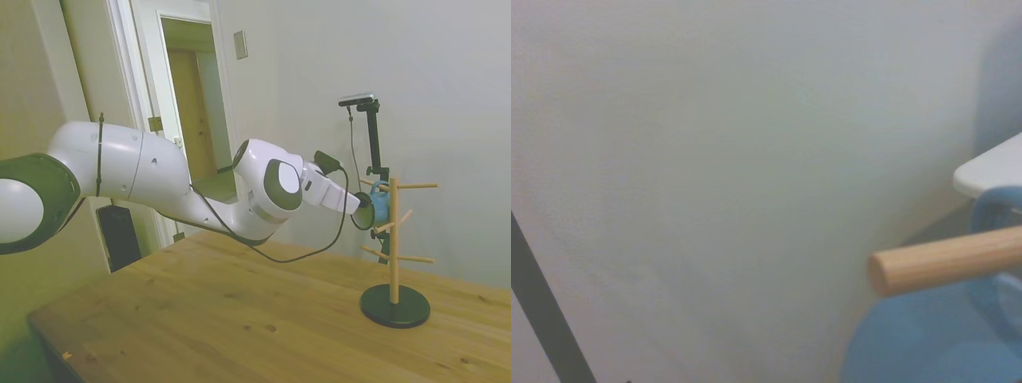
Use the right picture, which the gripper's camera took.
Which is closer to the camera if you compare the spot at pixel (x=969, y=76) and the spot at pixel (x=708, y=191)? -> the spot at pixel (x=708, y=191)
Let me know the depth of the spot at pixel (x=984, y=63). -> 70.7 cm
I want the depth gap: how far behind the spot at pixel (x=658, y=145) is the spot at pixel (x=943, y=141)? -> 22.6 cm
